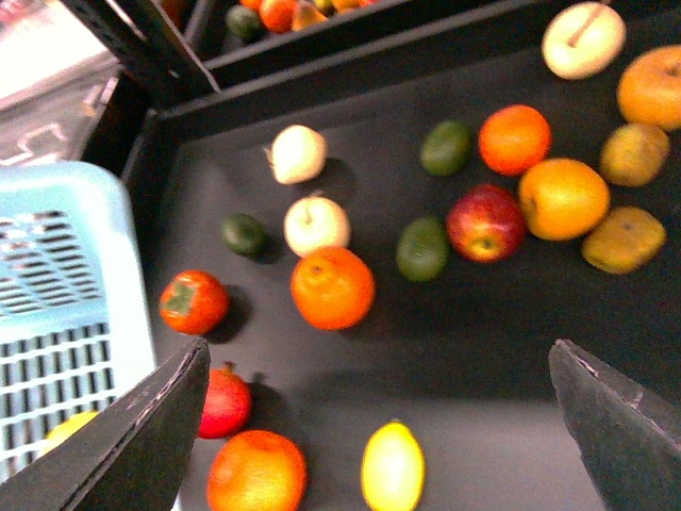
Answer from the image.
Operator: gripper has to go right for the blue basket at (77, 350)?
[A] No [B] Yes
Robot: [A] No
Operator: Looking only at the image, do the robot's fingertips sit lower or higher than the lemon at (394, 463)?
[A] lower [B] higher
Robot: [B] higher
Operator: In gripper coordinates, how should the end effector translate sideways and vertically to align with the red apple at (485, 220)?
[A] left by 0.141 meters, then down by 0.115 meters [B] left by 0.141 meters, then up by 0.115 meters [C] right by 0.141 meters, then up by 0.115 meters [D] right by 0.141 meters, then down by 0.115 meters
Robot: [D] right by 0.141 meters, then down by 0.115 meters
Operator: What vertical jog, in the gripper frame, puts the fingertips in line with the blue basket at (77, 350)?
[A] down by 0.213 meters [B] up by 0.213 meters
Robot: [A] down by 0.213 meters
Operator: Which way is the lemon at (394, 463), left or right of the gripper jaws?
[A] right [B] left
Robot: [A] right
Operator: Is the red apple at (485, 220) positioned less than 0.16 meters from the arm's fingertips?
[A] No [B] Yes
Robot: [A] No
